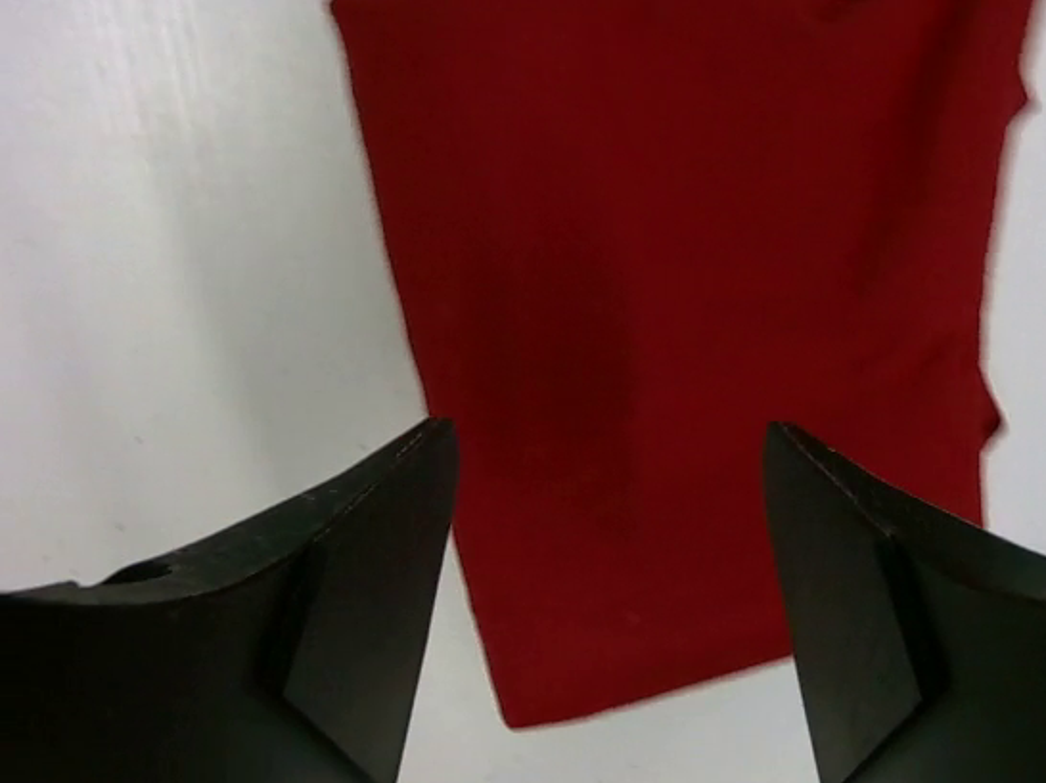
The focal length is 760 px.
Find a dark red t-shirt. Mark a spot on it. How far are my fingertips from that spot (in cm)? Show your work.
Where the fingertips would meet: pixel (606, 431), depth ≈ 14.9 cm
Dark red t-shirt: pixel (690, 215), depth ≈ 24.4 cm
Ahead = object depth − fingertip depth = 24.4 − 14.9 = 9.5 cm
Right of the fingertips ≈ 2.7 cm
Down from the fingertips ≈ -5.7 cm
Straight-line distance = √(ahead² + right² + down²) = √(9.5² + 2.7² + (-5.7)²) = 11.4 cm
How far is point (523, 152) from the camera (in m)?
0.224
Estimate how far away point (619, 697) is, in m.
0.291
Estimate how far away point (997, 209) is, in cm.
26.2
